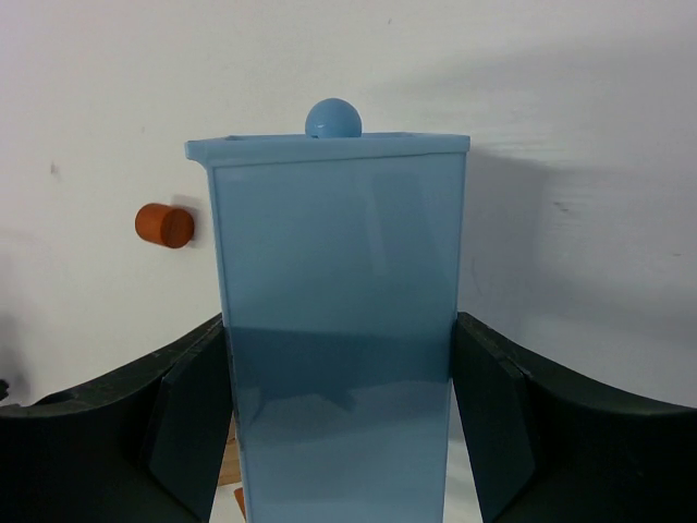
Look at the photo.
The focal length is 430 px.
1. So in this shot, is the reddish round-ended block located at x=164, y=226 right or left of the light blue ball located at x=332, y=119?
left
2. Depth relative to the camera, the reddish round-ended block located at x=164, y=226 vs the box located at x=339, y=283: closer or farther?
farther
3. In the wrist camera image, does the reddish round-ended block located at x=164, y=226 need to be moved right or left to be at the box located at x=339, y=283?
right
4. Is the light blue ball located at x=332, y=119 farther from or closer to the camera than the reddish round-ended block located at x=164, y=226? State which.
closer
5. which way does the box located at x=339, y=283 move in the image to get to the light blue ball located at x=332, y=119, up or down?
up
